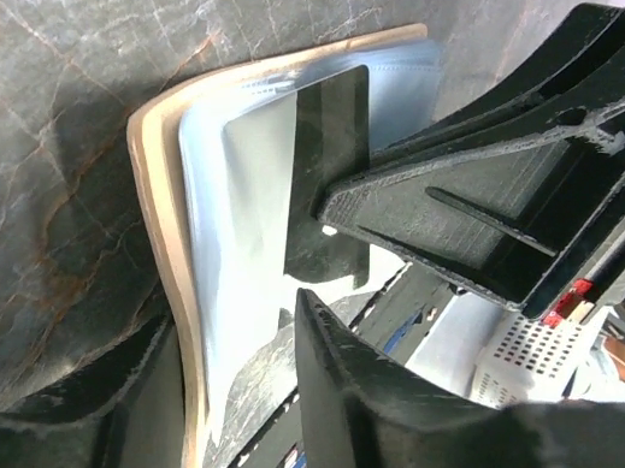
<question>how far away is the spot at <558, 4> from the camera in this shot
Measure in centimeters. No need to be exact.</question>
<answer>39 centimeters</answer>
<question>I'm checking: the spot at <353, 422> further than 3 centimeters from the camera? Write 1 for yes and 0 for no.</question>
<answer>1</answer>
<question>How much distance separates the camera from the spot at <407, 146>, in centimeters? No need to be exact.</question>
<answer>18 centimeters</answer>
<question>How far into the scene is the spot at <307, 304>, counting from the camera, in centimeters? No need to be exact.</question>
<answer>13 centimeters</answer>
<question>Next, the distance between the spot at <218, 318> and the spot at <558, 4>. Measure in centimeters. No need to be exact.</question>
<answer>36 centimeters</answer>
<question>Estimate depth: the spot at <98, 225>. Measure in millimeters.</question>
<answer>112 millimeters</answer>
